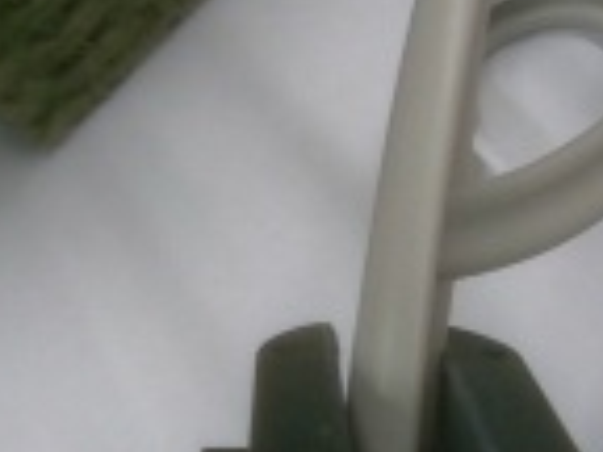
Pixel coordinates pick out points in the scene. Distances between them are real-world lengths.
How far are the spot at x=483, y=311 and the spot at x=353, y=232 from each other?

My estimate is 0.042 m.

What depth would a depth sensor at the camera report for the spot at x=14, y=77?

Maybe 0.274 m.

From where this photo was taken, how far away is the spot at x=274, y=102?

It's 0.259 m away.

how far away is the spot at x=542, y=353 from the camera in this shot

The spot at x=542, y=353 sits about 0.189 m away.

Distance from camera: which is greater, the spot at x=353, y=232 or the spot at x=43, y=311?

I'd go with the spot at x=43, y=311.

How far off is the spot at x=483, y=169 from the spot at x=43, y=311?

Around 0.133 m.

